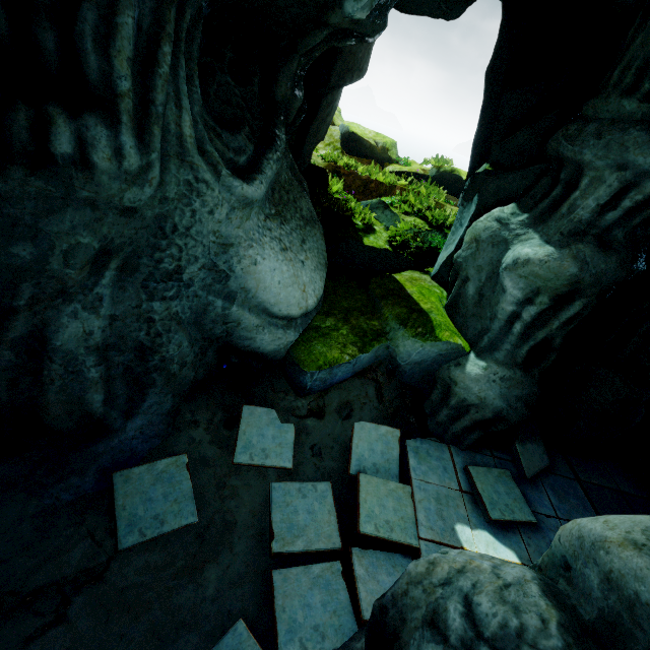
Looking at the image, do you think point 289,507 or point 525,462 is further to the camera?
point 525,462

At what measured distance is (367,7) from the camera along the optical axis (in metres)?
2.72

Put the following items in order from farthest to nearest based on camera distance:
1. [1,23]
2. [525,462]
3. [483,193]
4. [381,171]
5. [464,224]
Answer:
[381,171]
[464,224]
[483,193]
[525,462]
[1,23]

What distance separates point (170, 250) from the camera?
3.38 metres

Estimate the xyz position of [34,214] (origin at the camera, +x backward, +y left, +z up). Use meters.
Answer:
(-2.36, 2.11, 0.80)

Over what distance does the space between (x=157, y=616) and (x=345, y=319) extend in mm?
4001

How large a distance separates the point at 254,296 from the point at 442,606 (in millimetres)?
3303

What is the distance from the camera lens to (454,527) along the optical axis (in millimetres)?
4266

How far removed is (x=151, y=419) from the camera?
3926mm

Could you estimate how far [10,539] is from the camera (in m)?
3.10

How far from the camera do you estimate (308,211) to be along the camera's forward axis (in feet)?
17.1

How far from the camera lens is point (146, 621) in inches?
119

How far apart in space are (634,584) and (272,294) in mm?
3675

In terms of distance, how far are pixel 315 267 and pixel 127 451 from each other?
336 cm

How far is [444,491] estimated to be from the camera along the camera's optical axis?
4.67 metres

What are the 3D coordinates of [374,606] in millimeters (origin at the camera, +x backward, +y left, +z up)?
(-2023, -307, -1755)

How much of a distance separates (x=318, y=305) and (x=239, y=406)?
1.98 meters

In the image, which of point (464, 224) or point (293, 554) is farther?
point (464, 224)

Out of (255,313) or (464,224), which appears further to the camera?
(464,224)

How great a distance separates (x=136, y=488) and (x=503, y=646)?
365cm

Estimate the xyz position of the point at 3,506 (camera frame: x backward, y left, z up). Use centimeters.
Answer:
(-321, 318, -179)

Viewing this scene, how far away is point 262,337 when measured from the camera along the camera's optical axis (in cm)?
429

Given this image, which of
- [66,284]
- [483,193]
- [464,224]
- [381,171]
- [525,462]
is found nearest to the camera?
[66,284]
